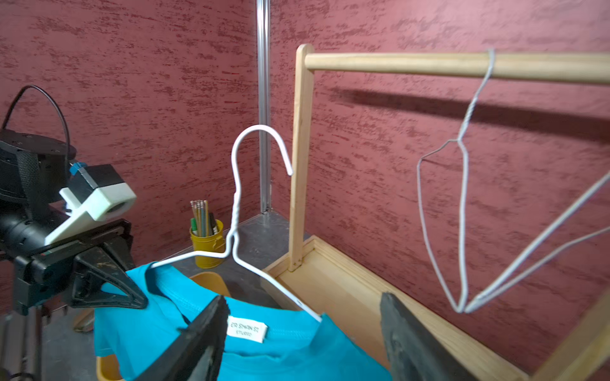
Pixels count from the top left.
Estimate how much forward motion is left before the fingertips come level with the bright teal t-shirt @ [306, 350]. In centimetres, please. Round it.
Approx. 4 cm
